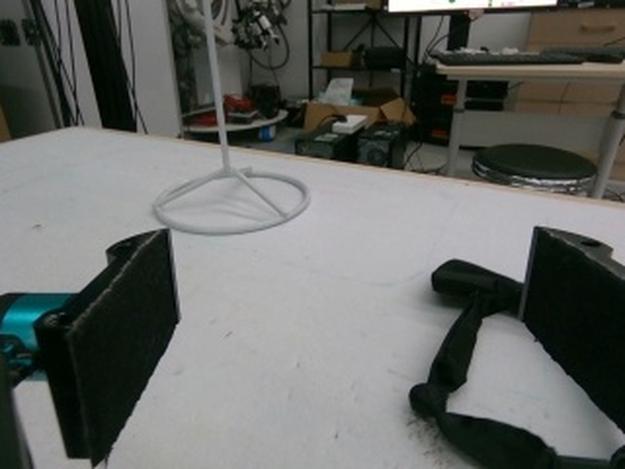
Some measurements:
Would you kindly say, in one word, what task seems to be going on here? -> Manipulation
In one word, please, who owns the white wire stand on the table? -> Unknown
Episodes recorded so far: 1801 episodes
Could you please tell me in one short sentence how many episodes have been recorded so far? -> So far, 1801 episodes have been recorded.
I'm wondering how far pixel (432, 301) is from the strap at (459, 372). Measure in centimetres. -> 6.6 centimeters
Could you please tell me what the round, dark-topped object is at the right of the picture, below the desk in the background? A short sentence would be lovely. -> It is a round stool with a dark seat.
